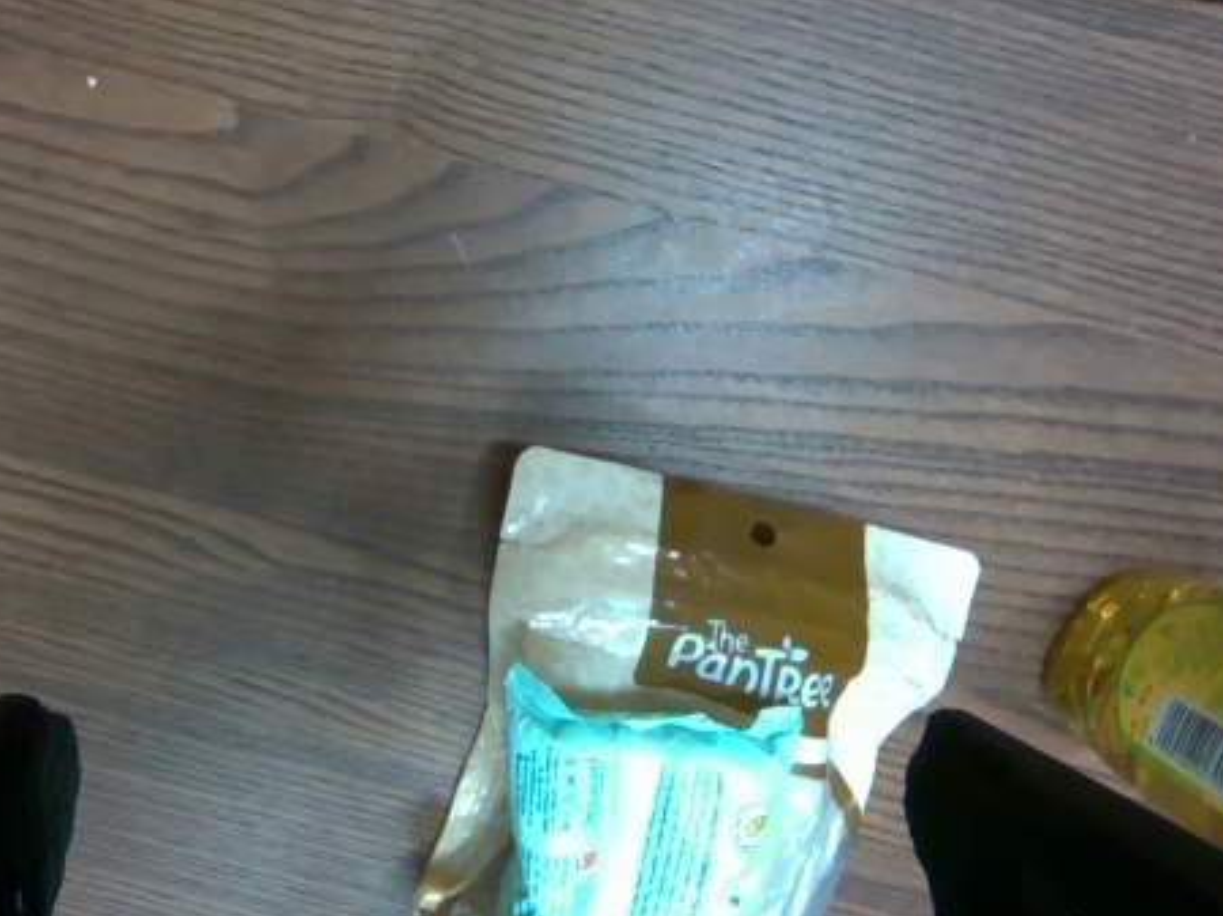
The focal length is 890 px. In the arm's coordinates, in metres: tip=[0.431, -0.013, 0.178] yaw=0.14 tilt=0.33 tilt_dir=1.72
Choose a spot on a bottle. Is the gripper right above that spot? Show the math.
Bottle: pixel (1194, 675)
Spot straight below the gripper: (479, 474)
Gap right in the image ≈ 0.190 m
Gap up in the image ≈ -0.044 m
Image right, in the arm's axes = (cos(yaw), sin(yaw)) = (cos(0.14), sin(0.14)) = (0.990, 0.140)
Image up, in the arm's axes = (-sin(yaw), cos(yaw)) = (-0.140, 0.990)
Move = gap right · image right + gap up · image up = 0.190 · (0.990, 0.140) + (-0.044) · (-0.140, 0.990) = (0.194, -0.017) m
Goal = tip + move = (0.431, -0.013) + (0.194, -0.017) = (0.625, -0.030) m
Length of the move = √(0.194² + (-0.017)²) = 0.195 m
Lined up (within 0.02 m)? 0.195 ≥ 0.02, so no
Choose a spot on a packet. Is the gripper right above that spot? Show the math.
Packet: pixel (691, 599)
Spot straight below the gripper: (479, 474)
Gap right in the image ≈ 0.059 m
Gap up in the image ≈ -0.028 m
Image right, in the arm's axes = (cos(yaw), sin(yaw)) = (cos(0.14), sin(0.14)) = (0.990, 0.140)
Image up, in the arm's axes = (-sin(yaw), cos(yaw)) = (-0.140, 0.990)
Move = gap right · image right + gap up · image up = 0.059 · (0.990, 0.140) + (-0.028) · (-0.140, 0.990) = (0.062, -0.019) m
Goal = tip + move = (0.431, -0.013) + (0.062, -0.019) = (0.493, -0.032) m
Length of the move = √(0.062² + (-0.019)²) = 0.065 m
Lined up (within 0.02 m)? 0.065 ≥ 0.02, so no
